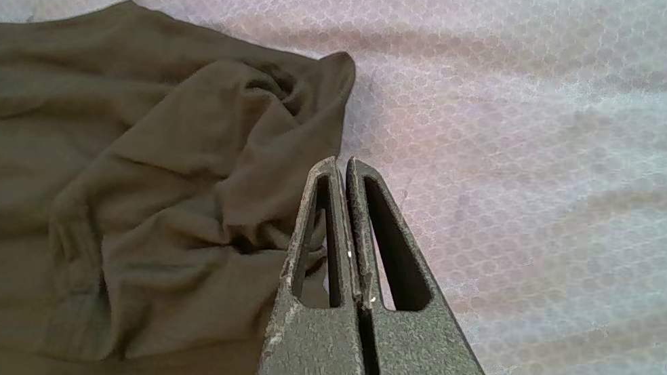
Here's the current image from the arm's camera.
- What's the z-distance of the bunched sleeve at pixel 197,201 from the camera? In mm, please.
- 229 mm
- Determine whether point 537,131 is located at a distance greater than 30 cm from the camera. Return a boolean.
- false
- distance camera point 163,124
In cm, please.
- 22.9 cm
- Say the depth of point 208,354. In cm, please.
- 22.3 cm
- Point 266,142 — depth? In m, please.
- 0.219 m
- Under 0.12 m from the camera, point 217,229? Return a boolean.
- false
